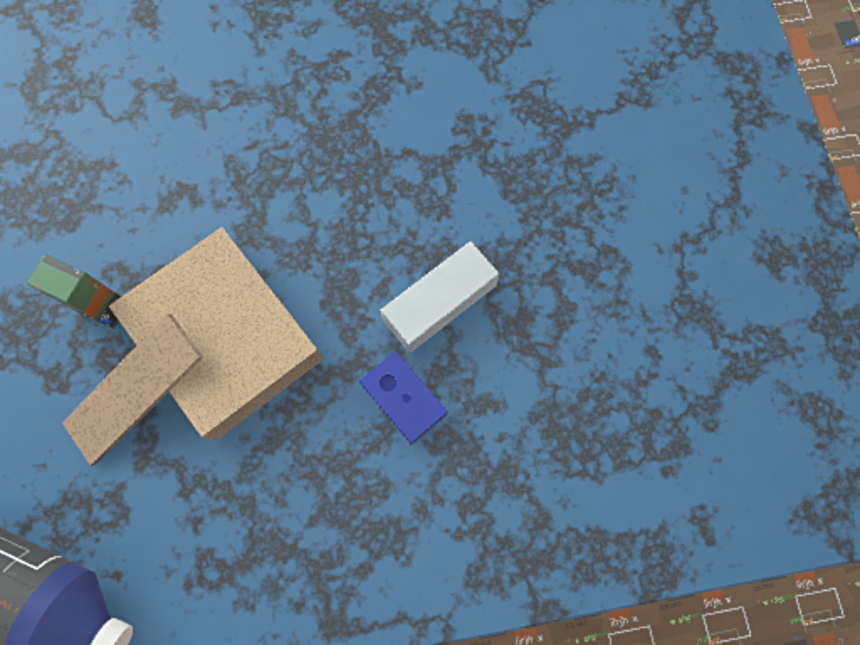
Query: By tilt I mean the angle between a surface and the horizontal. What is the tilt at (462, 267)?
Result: around 0°
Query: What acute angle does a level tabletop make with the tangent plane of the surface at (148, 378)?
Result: around 23°
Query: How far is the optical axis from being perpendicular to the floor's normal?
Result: around 75°
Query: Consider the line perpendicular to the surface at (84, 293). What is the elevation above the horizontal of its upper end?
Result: around 1°
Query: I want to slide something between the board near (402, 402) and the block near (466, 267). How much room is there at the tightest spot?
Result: around 1 centimeter
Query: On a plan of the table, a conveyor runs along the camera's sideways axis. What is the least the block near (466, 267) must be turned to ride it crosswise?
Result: around 50°
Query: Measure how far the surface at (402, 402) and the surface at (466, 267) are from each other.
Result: around 11 centimeters
